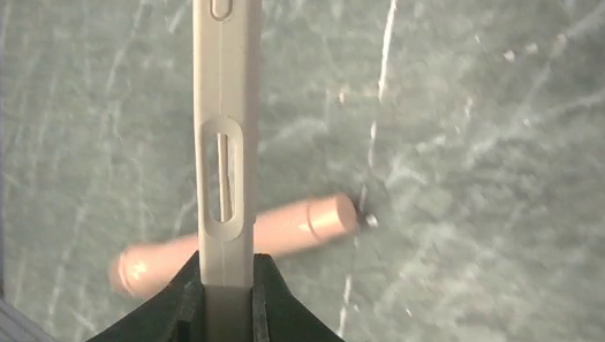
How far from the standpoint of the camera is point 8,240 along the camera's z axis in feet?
2.011

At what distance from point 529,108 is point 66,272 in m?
0.490

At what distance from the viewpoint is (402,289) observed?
31.5cm

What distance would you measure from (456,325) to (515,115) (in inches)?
4.86

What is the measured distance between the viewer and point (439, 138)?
297 mm

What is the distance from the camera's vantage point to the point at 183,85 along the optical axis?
0.408m

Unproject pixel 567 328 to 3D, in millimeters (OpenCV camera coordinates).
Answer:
(136, 82, 267)

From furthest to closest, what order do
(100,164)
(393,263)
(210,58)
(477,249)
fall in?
(100,164), (393,263), (477,249), (210,58)

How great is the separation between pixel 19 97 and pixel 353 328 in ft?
1.549

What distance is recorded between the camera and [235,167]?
101 mm

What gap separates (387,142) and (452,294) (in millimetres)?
98

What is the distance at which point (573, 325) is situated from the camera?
26.6cm

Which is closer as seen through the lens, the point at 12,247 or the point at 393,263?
the point at 393,263

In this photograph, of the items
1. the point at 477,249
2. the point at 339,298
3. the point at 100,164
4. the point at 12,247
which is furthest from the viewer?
the point at 12,247

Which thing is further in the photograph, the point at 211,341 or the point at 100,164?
the point at 100,164

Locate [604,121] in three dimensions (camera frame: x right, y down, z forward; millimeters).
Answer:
(142, -23, 253)

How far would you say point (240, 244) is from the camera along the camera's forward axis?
0.350ft

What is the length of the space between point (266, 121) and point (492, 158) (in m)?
0.155

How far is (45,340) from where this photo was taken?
0.576 metres

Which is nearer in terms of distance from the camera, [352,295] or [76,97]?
[352,295]

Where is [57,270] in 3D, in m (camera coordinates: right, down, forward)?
(-0.286, 0.115, 0.551)

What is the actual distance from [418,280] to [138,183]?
0.885 feet

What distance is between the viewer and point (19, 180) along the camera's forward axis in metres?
0.581
